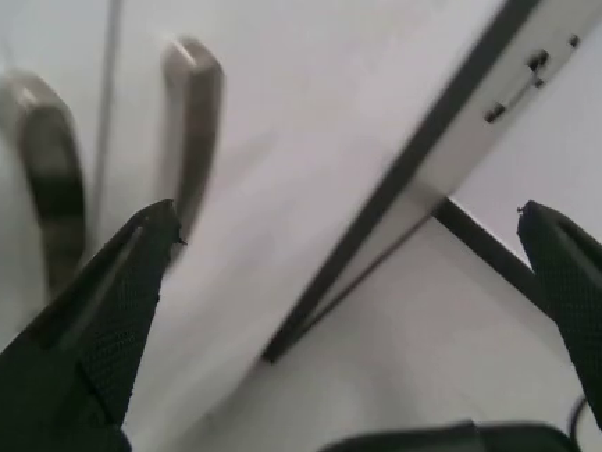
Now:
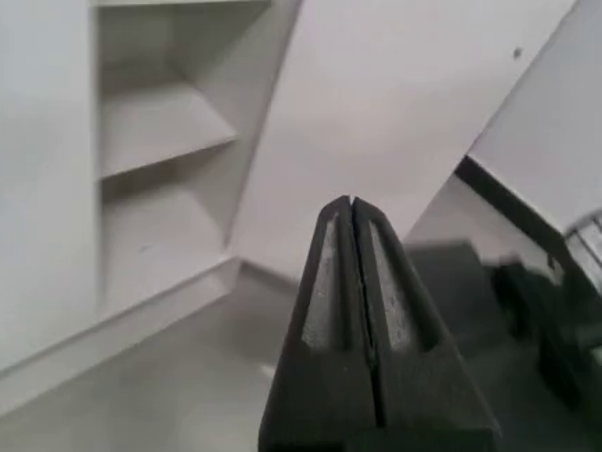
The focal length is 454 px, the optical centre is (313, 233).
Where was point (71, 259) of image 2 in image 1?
out of view
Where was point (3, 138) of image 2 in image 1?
out of view
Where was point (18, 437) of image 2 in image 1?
out of view
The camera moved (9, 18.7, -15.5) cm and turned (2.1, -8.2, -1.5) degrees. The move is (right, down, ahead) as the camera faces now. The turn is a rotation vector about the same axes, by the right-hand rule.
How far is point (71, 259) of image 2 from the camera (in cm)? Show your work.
In image 1: out of view, so can't triangulate
Estimated depth ≈ 32.4 cm
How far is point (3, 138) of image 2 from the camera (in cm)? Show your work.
In image 1: out of view, so can't triangulate
Estimated depth ≈ 24.2 cm
